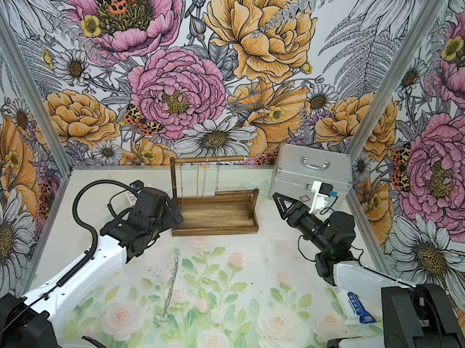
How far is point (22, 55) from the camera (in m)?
0.91
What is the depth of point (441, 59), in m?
0.79
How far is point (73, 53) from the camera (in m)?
0.91
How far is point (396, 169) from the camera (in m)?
0.97
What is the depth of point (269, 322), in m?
0.84
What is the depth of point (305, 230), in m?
0.76
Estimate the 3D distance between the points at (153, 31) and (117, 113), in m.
0.32
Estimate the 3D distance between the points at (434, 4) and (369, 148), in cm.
47.2
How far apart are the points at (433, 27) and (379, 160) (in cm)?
42.0
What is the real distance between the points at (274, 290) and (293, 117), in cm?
62.7
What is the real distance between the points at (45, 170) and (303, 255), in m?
0.96
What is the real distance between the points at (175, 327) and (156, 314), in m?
0.07
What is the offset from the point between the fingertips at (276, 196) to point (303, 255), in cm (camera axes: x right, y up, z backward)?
5.4, -15.6, 6.5
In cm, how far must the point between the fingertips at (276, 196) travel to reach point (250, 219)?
23.8
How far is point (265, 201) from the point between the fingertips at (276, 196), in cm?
29.1
